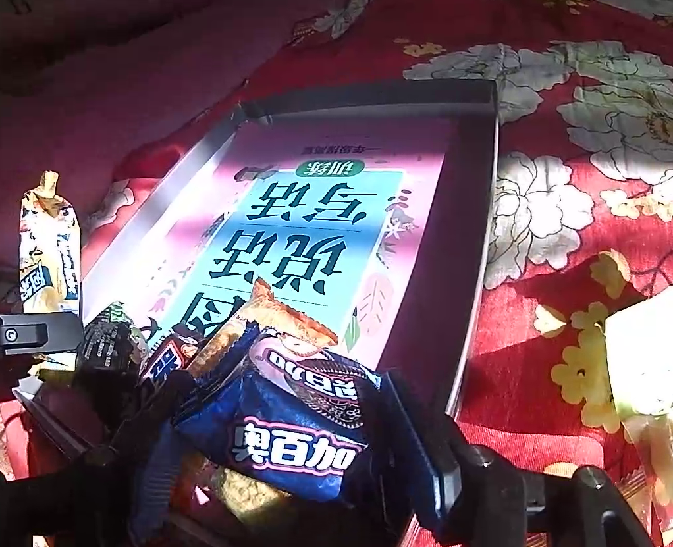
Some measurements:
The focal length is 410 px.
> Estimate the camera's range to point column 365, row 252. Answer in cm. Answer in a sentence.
The z-distance from the camera to point column 365, row 252 is 21.4 centimeters.
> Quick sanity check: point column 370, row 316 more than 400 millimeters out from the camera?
No
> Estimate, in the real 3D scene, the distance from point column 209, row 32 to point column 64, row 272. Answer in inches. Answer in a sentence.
Taking depth into account, point column 209, row 32 and point column 64, row 272 are 18.8 inches apart.
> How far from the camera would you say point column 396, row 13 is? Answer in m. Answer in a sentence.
Point column 396, row 13 is at a depth of 0.494 meters.
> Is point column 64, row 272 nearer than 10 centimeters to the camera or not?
No
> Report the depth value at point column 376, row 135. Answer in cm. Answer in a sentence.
The range from the camera to point column 376, row 135 is 28.6 centimeters.
